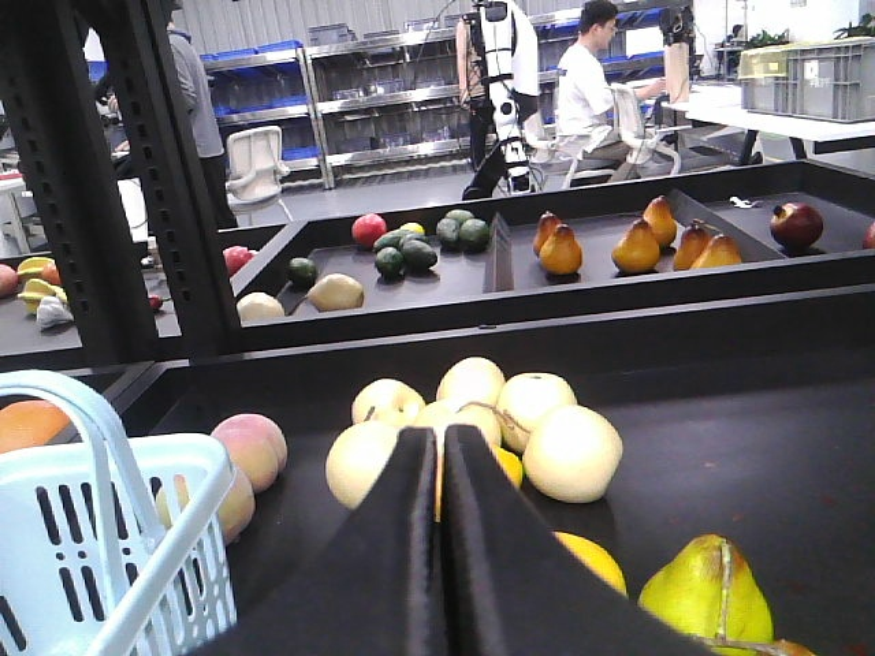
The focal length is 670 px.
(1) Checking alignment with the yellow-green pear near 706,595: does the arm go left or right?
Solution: right
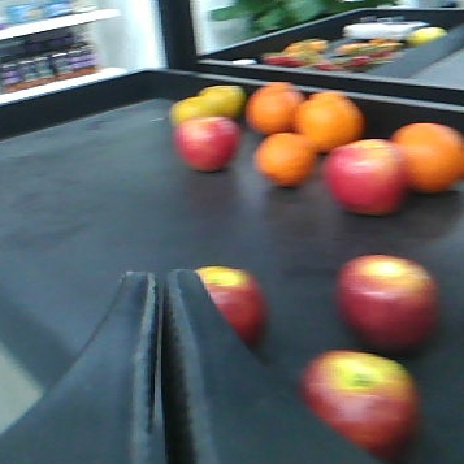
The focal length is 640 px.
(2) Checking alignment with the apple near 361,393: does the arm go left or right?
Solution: right
